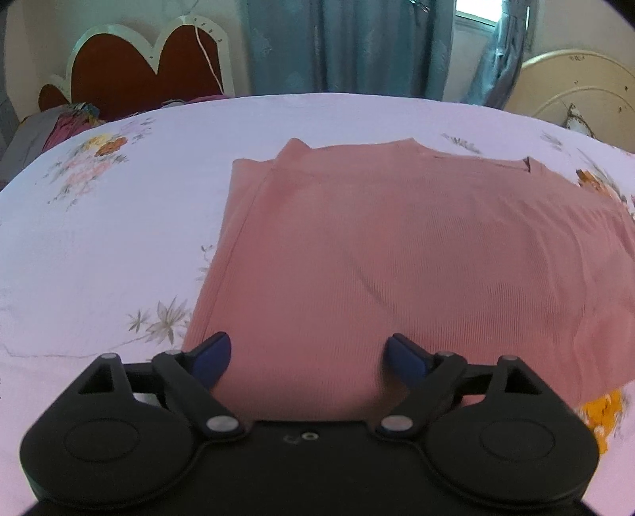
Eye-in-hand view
The distance from the camera to the red headboard at [131, 75] is 1.01 metres.
The depth offset of the pink garment at [397, 258] relative to point [416, 424] is 0.13 metres.
Comparing how far point [303, 142] and the bed at [99, 237] are from the camera, the nearer is the bed at [99, 237].
From the lens, point [135, 63] is about 0.97 metres away.
The distance between the lens and point [85, 172] is 0.32 metres.
From the viewpoint of this photo, point [210, 94] is 1.14 metres away.
Point [505, 153] is at a depth of 0.31 metres.
Along the camera's viewing axis, point [510, 204] is 0.23 metres out.
